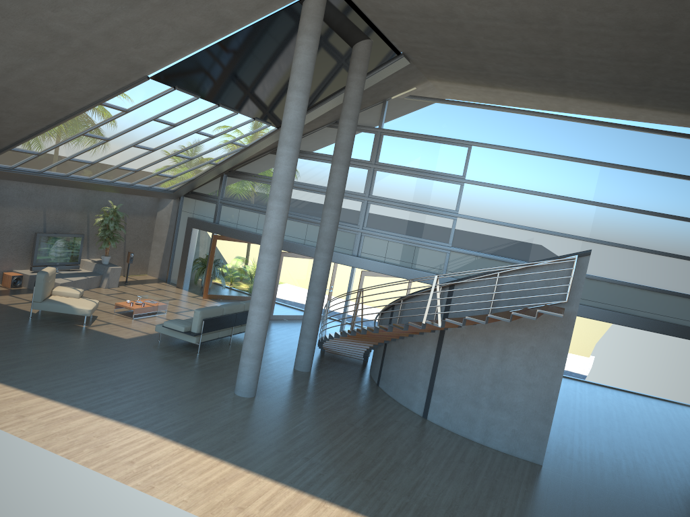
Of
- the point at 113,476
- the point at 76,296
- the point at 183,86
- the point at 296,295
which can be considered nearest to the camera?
the point at 113,476

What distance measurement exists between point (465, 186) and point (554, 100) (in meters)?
3.04

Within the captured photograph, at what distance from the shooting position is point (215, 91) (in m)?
12.4

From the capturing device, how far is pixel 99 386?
9646 millimetres

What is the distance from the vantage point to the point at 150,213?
19741 mm

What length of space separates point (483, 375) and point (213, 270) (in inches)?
402

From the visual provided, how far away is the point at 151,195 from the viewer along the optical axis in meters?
18.2

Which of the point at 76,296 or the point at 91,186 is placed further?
the point at 91,186

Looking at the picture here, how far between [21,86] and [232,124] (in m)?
5.15

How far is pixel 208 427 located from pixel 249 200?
10.0m

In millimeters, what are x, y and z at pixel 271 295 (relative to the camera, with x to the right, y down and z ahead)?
(-1275, 646, 10324)

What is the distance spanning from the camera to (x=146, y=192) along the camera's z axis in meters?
17.8

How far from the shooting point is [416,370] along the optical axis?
11.3 m

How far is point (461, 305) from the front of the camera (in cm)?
1065

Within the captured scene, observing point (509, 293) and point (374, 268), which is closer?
point (509, 293)

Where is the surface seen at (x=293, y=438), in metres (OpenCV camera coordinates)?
(-0.78, 2.73, 9.05)

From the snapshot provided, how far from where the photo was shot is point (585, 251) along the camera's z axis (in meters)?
9.51

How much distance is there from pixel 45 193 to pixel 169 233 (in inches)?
178

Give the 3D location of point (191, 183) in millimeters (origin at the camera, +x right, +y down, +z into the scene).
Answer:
(-4675, -2281, 18144)

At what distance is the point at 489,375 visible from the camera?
10241 mm

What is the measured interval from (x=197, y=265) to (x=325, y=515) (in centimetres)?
1417

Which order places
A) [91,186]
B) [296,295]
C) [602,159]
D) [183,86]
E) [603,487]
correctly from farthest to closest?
[296,295], [91,186], [602,159], [183,86], [603,487]
